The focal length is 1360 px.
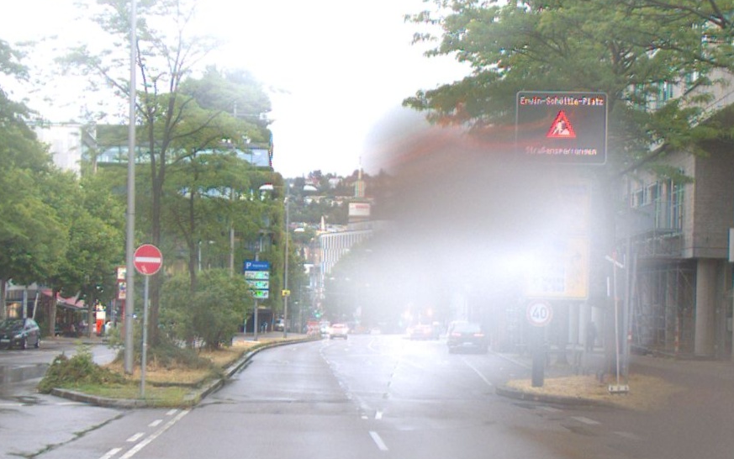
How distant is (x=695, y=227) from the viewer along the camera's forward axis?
186 feet

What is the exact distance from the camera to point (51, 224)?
7321 cm

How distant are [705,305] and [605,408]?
32372 mm

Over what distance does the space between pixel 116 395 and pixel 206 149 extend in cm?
1576

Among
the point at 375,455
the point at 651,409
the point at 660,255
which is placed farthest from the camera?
the point at 660,255

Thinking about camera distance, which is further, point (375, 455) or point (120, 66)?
point (120, 66)

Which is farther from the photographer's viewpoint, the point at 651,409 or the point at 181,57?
the point at 181,57

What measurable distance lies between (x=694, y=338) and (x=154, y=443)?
149 ft

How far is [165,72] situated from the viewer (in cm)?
3627

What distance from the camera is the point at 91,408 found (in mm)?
25258

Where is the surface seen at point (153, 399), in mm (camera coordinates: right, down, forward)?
(-4257, 3226, 26768)

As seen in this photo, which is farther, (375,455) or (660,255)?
(660,255)

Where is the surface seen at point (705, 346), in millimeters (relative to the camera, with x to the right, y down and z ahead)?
(14135, 4689, 56885)

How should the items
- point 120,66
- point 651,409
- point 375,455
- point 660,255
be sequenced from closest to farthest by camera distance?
point 375,455, point 651,409, point 120,66, point 660,255

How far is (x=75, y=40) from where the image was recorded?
3872 centimetres

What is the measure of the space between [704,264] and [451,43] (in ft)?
81.0

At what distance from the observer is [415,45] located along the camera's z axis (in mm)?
39141

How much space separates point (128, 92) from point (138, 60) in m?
2.40

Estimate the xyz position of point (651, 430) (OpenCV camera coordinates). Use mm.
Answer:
(4478, 3024, 21398)

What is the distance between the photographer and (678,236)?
5977 centimetres

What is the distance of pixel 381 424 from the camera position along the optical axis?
21.9 m

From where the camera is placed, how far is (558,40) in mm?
34998

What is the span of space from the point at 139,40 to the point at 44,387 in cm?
928
